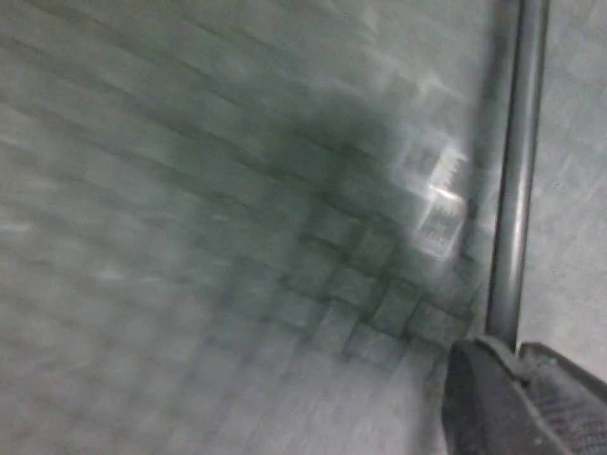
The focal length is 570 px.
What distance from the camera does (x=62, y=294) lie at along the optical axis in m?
0.125

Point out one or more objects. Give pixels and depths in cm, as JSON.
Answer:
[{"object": "chopstick", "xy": [511, 189], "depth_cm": 11.8}]

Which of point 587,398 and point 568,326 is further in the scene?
point 568,326

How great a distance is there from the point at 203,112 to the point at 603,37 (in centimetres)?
8.5

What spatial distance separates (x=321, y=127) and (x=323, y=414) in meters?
0.065

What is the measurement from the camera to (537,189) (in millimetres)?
128

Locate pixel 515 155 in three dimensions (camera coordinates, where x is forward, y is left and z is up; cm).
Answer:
(11.8, -4.3, 1.5)

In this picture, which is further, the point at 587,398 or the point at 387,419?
the point at 387,419

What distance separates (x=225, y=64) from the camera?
11.8 centimetres

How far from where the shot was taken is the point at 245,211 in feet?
0.401

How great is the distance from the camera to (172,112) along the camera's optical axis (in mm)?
119

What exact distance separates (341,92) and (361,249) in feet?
0.110

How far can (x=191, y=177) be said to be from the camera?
0.121 meters

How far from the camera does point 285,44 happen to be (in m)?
0.118

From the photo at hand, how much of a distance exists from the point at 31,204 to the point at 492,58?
10.2 centimetres

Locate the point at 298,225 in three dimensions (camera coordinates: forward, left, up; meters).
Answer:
(0.123, 0.001, 0.000)

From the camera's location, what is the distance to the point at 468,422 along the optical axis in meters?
0.087
